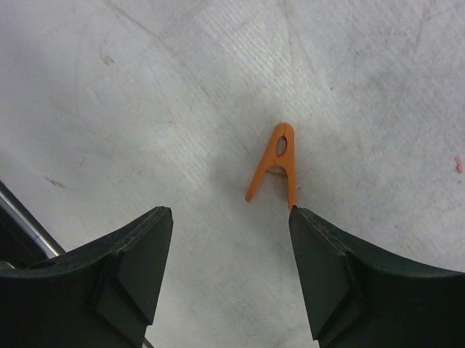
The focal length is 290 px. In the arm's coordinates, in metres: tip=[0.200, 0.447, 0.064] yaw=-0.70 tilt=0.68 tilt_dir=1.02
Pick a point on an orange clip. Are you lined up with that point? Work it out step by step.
Orange clip: at (285, 161)
Where the gripper would land if it went straight down: (237, 182)
Offset right in the picture ~ 0.033 m
Offset up in the picture ~ 0.018 m
Picture right, in the arm's axes = (cos(yaw), sin(yaw)) = (cos(-0.70), sin(-0.70)) = (0.765, -0.644)
Picture up, in the arm's axes = (-sin(yaw), cos(yaw)) = (0.644, 0.765)
Move = offset right * picture right + offset up * picture up = 0.033 * (0.765, -0.644) + 0.018 * (0.644, 0.765) = (0.037, -0.007) m
Goal = tip + move = (0.200, 0.447) + (0.037, -0.007) = (0.237, 0.440) m
Length of the move = sqrt(0.037**2 + (-0.007)**2) = 0.038 m
Lined up (within 0.02 m)? 0.038 >= 0.02, so no
